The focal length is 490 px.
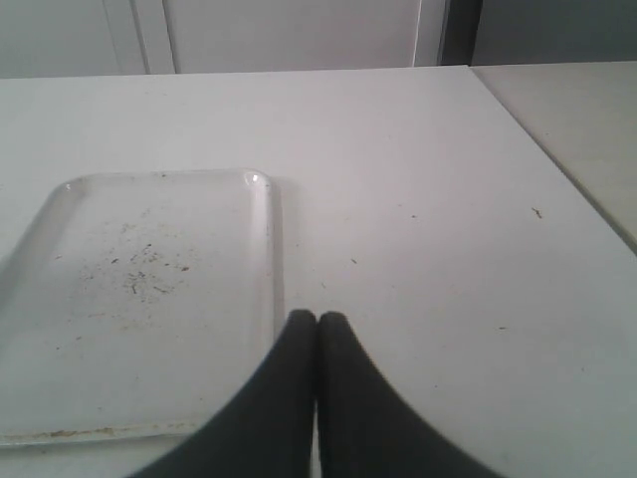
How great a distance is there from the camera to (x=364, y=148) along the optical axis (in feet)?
1.681

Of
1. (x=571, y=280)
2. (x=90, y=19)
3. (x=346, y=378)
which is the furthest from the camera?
(x=90, y=19)

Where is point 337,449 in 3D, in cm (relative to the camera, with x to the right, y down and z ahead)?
(0.3, 3.2, 6.8)

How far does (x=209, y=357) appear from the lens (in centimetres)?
30.1

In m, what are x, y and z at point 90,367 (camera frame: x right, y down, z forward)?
(-0.136, 0.091, 0.297)

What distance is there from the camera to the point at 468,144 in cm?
51.2

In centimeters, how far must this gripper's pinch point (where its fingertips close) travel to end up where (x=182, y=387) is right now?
19.3

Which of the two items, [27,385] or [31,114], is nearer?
[27,385]

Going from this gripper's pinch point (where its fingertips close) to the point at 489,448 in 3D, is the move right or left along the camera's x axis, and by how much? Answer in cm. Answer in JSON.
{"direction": "right", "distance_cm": 8.8}

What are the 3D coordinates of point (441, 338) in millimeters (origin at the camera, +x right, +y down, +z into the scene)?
(78, 76, 308)

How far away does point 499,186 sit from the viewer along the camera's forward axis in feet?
1.462

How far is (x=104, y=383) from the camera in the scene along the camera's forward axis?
288 mm

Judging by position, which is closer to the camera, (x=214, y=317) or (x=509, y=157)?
(x=214, y=317)

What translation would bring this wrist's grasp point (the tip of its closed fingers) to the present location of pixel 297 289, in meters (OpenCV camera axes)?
(-0.013, 0.019, 0.227)

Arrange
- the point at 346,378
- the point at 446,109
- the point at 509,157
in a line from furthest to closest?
the point at 446,109 → the point at 509,157 → the point at 346,378

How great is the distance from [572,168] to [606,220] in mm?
84

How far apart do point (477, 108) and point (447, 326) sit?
1.162 ft

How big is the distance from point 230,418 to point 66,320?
30.2 cm

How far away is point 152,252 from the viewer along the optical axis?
0.383 metres

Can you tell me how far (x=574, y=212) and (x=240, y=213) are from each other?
11.03 inches

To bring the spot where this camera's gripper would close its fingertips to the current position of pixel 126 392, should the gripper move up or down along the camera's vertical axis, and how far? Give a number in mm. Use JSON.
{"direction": "down", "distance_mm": 68}

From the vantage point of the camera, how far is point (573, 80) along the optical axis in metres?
0.652

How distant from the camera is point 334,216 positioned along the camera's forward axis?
41.7cm

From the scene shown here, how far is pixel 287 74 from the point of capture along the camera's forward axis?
2.302ft

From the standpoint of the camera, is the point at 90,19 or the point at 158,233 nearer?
the point at 158,233

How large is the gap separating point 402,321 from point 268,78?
469mm

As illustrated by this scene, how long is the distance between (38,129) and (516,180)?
519 mm
